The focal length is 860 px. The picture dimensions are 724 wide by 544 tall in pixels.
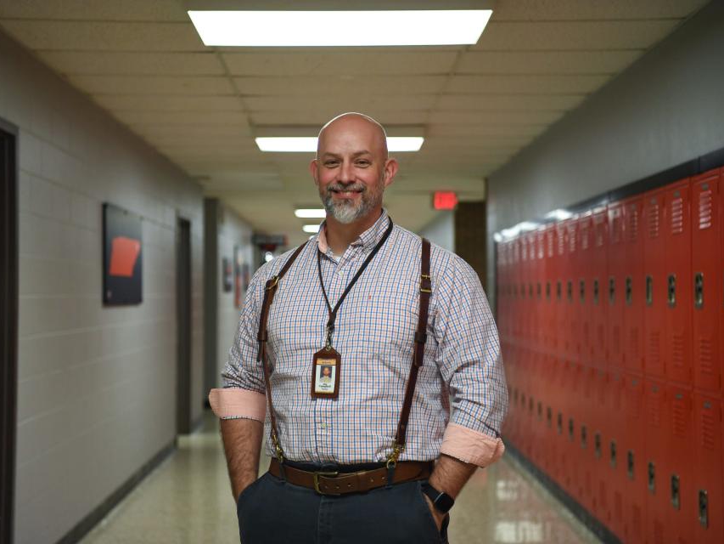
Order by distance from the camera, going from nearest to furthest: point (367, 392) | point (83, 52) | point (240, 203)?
point (367, 392) < point (83, 52) < point (240, 203)

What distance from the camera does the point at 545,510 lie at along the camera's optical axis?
505cm

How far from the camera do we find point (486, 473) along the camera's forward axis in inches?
246

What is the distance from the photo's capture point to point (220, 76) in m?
4.21

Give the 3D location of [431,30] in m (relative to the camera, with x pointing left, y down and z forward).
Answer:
(-0.27, -0.95, 3.37)

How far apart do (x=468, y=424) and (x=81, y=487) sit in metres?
3.38

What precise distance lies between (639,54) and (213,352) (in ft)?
22.4

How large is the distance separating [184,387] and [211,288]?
1.93 meters

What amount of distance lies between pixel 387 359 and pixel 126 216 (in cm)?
403

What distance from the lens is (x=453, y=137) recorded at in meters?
5.92

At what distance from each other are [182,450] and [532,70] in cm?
456

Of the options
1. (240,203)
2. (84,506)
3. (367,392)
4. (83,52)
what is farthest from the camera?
(240,203)

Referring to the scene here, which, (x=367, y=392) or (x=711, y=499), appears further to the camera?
(x=711, y=499)

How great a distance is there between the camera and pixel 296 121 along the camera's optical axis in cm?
536

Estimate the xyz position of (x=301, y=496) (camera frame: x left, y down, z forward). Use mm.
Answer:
(119, 441, 1683)

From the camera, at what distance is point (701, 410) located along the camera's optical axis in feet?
10.4

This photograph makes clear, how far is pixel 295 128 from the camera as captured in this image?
5525mm

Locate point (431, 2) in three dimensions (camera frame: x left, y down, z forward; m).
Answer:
(-0.25, -0.96, 3.07)

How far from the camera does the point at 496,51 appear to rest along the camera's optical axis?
12.5ft

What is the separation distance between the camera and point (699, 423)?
10.5 feet

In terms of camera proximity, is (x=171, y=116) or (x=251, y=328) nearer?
(x=251, y=328)

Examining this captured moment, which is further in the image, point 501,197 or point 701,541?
point 501,197

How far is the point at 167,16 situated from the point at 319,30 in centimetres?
59
